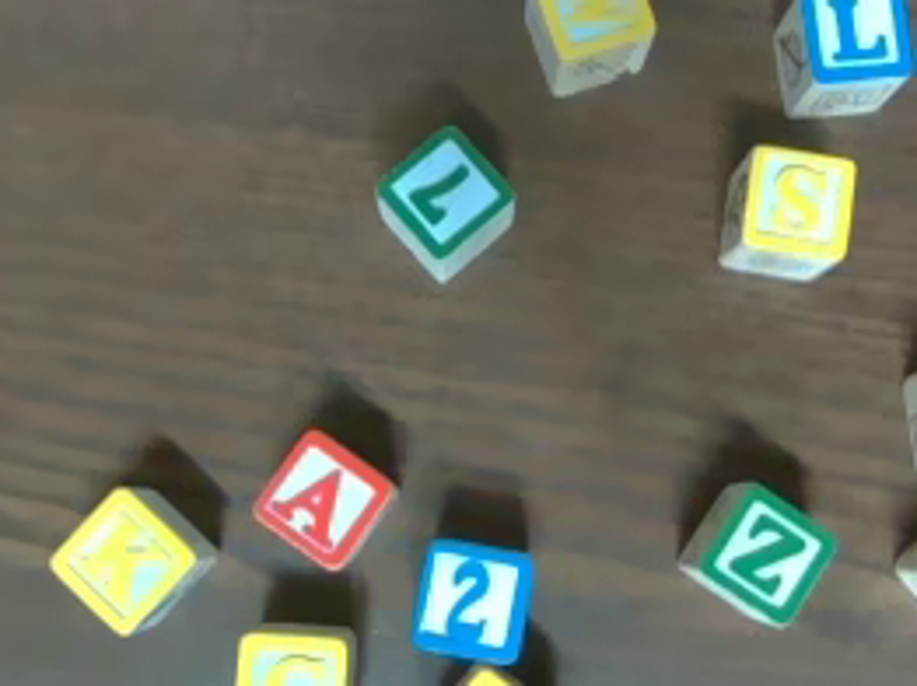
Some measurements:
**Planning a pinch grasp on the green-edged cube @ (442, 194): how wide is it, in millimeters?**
I'd say 33 millimeters.

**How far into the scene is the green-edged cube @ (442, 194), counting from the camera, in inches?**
Estimated at 12.8 inches.

